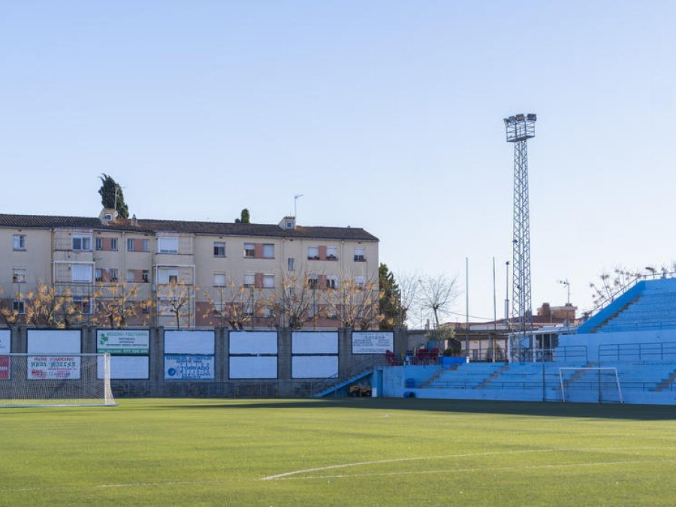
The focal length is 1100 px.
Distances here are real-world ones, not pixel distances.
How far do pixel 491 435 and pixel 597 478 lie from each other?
855cm

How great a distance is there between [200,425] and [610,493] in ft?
53.6

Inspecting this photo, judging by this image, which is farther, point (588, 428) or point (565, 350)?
point (565, 350)

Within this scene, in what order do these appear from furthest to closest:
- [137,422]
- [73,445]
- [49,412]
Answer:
[49,412]
[137,422]
[73,445]

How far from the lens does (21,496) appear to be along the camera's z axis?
11.7 m

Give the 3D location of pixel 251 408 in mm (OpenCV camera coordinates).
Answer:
(-3101, 5559, 39392)

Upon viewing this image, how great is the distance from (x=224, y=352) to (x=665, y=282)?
2640cm

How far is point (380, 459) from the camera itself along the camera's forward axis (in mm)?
15909

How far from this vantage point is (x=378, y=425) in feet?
85.4

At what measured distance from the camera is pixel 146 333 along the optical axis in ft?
215

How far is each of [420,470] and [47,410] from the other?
30.6 metres

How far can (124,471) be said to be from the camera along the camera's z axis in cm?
1446

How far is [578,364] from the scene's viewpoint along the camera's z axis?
5568 centimetres

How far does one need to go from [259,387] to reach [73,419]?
36.7 metres

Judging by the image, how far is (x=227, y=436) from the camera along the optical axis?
866 inches

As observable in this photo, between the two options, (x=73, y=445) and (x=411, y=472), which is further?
(x=73, y=445)

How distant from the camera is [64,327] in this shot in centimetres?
6561

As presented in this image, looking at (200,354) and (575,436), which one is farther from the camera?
(200,354)

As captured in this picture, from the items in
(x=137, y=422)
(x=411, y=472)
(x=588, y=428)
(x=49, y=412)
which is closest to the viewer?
(x=411, y=472)

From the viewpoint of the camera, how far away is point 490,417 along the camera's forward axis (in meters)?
30.3

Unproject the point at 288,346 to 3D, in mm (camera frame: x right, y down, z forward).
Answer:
(-3116, 5810, 68736)

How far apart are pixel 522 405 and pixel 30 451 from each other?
27078 millimetres

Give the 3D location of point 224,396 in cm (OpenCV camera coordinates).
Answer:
(-690, 870, 6678)
